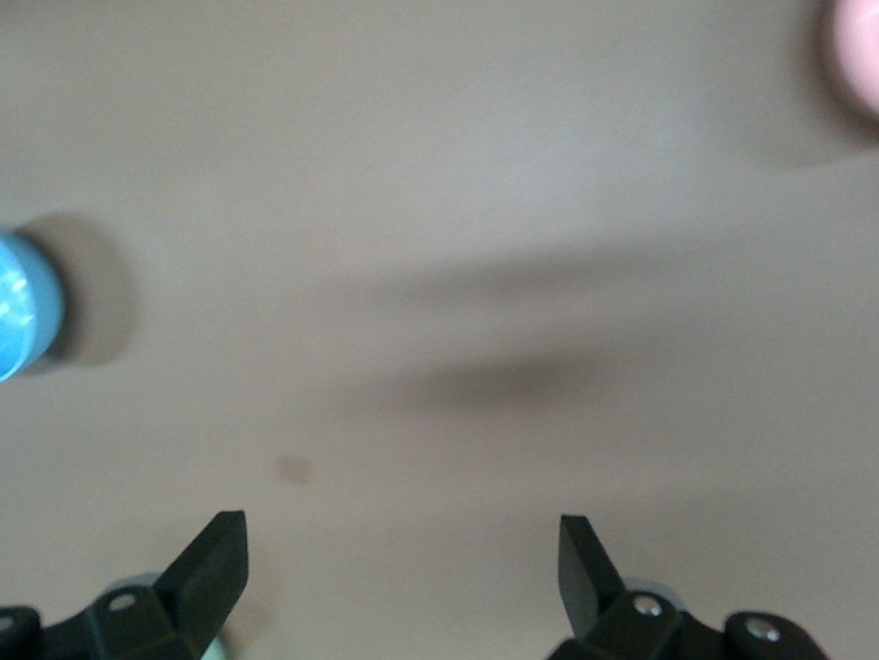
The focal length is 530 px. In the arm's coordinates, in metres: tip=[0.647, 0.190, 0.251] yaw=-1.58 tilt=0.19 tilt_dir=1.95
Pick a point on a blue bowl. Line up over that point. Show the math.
Blue bowl: pixel (32, 294)
Where the gripper would land: (483, 347)
Offset right in the picture ≈ -0.353 m
Offset up in the picture ≈ 0.043 m
Picture right, in the arm's axes = (cos(yaw), sin(yaw)) = (cos(-1.58), sin(-1.58)) = (-0.009, -1.000)
Picture up, in the arm's axes = (-sin(yaw), cos(yaw)) = (1.000, -0.009)
Move = offset right × picture right + offset up × picture up = -0.353 × (-0.009, -1.000) + 0.043 × (1.000, -0.009) = (0.046, 0.353) m
Target = tip + move = (0.647, 0.190) + (0.046, 0.353) = (0.693, 0.543) m
Distance to move = √(0.046² + 0.353²) = 0.356 m
Already lined up (within 0.02 m)? 0.356 ≥ 0.02, so no
